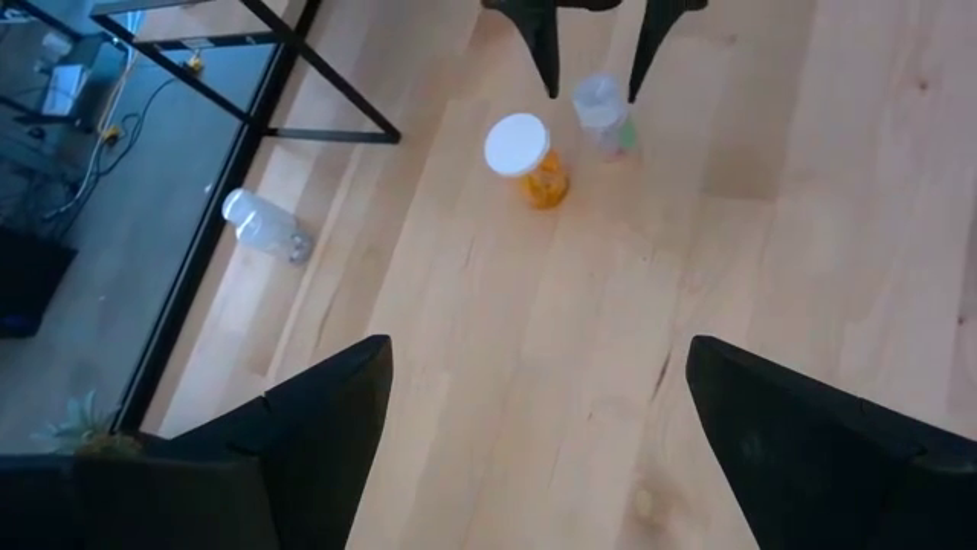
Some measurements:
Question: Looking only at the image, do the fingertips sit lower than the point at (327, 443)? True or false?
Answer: False

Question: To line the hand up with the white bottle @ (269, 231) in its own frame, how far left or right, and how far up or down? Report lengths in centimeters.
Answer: 21.3 to the left, 5.5 down

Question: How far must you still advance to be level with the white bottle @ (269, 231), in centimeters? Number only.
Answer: 33.6

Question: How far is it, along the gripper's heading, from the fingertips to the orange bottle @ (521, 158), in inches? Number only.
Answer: 9.4

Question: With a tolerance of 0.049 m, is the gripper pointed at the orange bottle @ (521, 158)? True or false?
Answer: True

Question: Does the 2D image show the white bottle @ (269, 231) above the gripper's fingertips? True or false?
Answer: True

